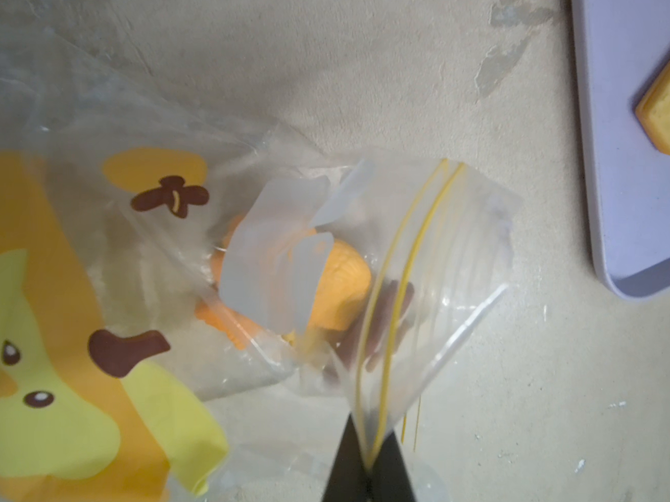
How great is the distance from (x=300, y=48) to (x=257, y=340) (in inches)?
4.61

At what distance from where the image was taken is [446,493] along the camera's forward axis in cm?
21.8

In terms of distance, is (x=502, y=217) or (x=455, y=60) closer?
(x=455, y=60)

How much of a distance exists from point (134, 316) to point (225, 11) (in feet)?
0.389

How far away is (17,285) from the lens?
14.0cm

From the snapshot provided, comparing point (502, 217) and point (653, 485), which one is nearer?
point (502, 217)

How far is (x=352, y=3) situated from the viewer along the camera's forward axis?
0.451 ft

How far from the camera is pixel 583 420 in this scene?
8.67 inches

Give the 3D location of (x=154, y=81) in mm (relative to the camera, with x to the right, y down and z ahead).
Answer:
(-68, -61, 137)

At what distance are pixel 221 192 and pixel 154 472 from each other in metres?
0.129

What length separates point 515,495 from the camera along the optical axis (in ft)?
0.750

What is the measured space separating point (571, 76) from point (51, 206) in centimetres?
23.1

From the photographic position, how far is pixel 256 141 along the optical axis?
0.480ft

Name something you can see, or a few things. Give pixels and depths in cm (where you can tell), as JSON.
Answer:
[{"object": "orange fish cookie", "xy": [343, 281], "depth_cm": 13.3}, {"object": "resealable bag", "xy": [122, 277], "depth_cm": 14.6}, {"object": "dark brown cookie", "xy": [401, 303]}]

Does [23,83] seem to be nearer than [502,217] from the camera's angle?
Yes

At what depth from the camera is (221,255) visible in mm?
146

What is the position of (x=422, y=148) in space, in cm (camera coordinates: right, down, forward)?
(4.1, -4.5, 15.7)

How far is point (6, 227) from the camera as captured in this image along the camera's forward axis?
0.443 ft
